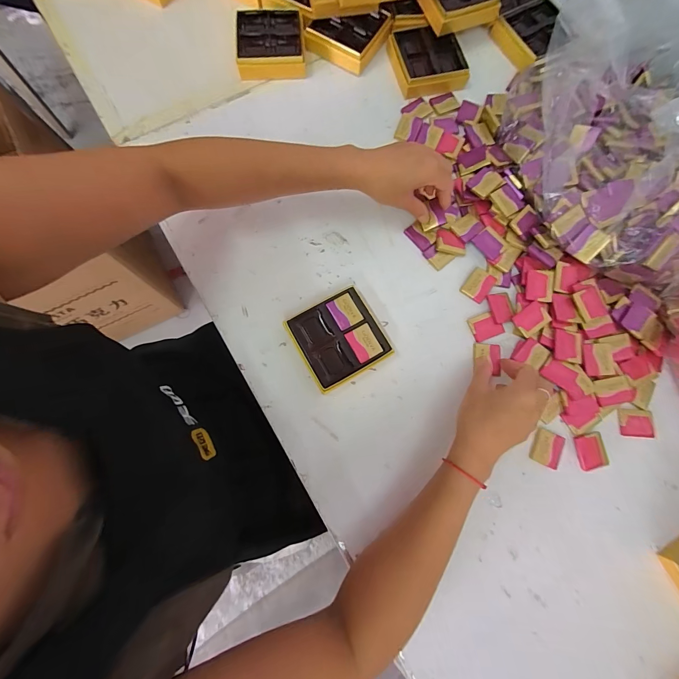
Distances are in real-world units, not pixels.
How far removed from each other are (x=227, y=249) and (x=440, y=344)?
306 millimetres

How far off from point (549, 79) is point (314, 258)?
41.5 cm

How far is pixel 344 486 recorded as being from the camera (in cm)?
37.3

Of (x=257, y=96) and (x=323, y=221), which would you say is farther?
(x=257, y=96)

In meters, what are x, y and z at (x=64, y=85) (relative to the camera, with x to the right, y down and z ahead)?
(-1.299, -1.202, 1.549)

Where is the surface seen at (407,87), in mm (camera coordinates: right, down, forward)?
(101, -375, 488)

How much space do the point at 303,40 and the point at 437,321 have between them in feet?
1.586

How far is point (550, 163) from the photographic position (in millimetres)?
430

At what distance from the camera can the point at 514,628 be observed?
346 millimetres

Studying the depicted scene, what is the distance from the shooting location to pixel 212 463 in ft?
1.524

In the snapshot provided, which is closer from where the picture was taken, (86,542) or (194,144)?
(86,542)

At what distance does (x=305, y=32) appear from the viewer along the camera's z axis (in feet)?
1.631

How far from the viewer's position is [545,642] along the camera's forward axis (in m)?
0.345

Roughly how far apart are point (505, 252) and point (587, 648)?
0.455 metres

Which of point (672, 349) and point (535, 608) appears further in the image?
point (672, 349)

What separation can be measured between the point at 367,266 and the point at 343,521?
1.008 feet

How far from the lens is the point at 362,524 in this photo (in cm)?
35.7

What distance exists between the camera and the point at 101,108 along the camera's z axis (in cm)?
49.2

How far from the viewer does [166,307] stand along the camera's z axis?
112.1cm

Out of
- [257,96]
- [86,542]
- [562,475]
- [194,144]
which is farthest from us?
[257,96]

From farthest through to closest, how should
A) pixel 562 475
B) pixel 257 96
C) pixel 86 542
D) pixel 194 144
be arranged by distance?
pixel 257 96 > pixel 562 475 > pixel 194 144 > pixel 86 542

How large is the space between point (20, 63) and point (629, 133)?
2528 millimetres

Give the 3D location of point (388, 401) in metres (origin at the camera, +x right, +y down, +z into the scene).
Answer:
(0.060, 0.076, 0.402)
